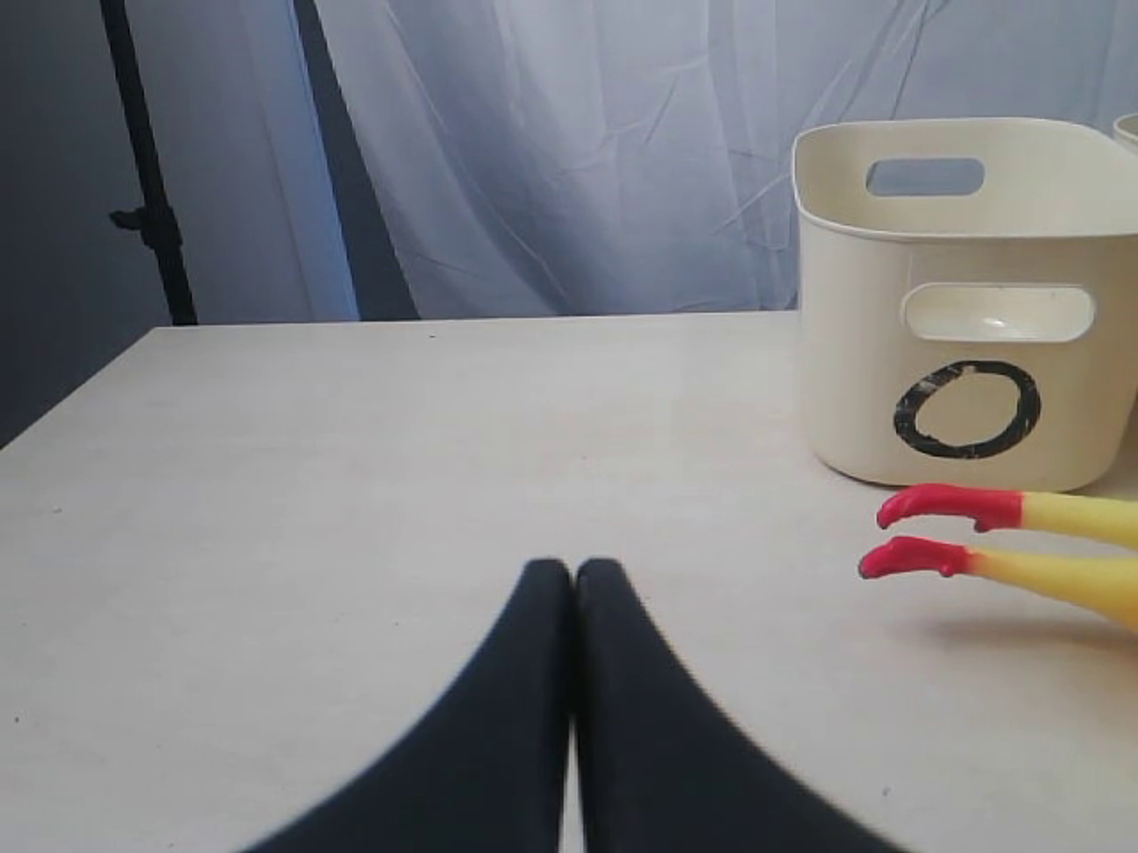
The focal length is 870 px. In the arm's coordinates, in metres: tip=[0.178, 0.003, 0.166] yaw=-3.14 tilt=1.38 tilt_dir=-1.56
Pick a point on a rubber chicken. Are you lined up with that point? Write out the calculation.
Rubber chicken: at (1099, 585)
Going straight down, the gripper lands: below the image
Offset right in the image ≈ 0.200 m
Offset up in the image ≈ 0.173 m
Image right, in the arm's axes = (cos(yaw), sin(yaw)) = (cos(-3.14), sin(-3.14)) = (-1.000, -0.002)
Image up, in the arm's axes = (-sin(yaw), cos(yaw)) = (0.002, -1.000)
Move = offset right · image right + offset up · image up = 0.200 · (-1.000, -0.002) + 0.173 · (0.002, -1.000) = (-0.200, -0.173) m
Goal = tip + move = (0.178, 0.003) + (-0.200, -0.173) = (-0.022, -0.170) m
Distance to move = √((-0.200)² + (-0.173)²) = 0.264 m
Lined up (within 0.02 m)? 0.264 ≥ 0.02, so no
